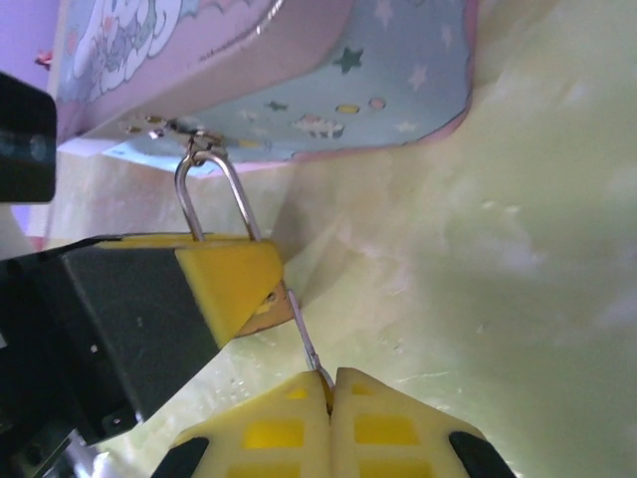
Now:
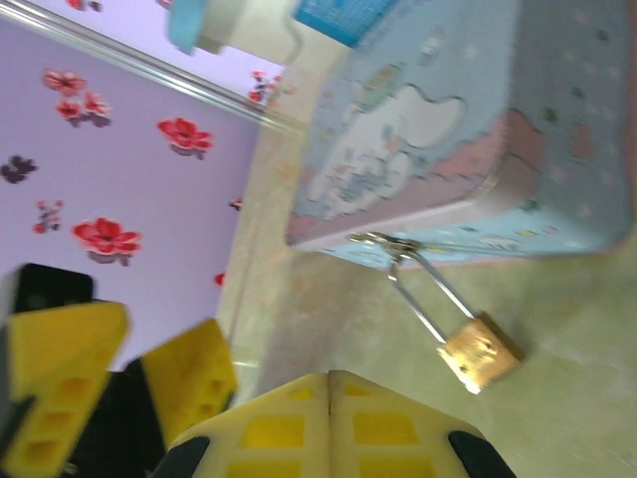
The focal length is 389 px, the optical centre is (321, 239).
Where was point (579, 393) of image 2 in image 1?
[365, 287]
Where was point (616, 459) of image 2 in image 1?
[386, 348]
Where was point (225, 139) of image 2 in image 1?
out of view
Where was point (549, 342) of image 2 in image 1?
[346, 233]
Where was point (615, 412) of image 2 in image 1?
[392, 304]
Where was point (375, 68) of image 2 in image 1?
out of view
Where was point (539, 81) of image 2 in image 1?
out of view
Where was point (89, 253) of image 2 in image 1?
out of view
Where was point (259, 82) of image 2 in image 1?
out of view
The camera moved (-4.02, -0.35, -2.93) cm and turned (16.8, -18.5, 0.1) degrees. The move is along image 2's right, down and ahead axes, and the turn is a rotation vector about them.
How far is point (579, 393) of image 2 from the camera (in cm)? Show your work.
Same point in image 1: (365, 287)
Lens distortion: small
Corrected for the turn = (365, 287) rotated by (-16.8, 18.5, -0.1) degrees = (514, 423)
Disparity in x = 514 - 579 = -65 px
Pixels from centre = 514 - 321 = 193 px
Depth = (focal length × move right - pixels from centre × move ahead) / disparity = (389 × (-4.02) - 193 × (-2.93)) / (-65) = (-1563.78 - (-565.49)) / (-65) = -998.29 / (-65) = 15.4 cm
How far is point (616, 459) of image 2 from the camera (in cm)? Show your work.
Same point in image 1: (386, 348)
Lens distortion: small
Corrected for the turn = (386, 348) rotated by (-16.8, 18.5, -0.1) degrees = (552, 512)
Disparity in x = 552 - 616 = -64 px
Pixels from centre = 552 - 321 = 231 px
Depth = (focal length × move right - pixels from centre × move ahead) / disparity = (389 × (-4.02) - 231 × (-2.93)) / (-64) = (-1563.78 - (-676.83)) / (-64) = -886.95 / (-64) = 13.9 cm
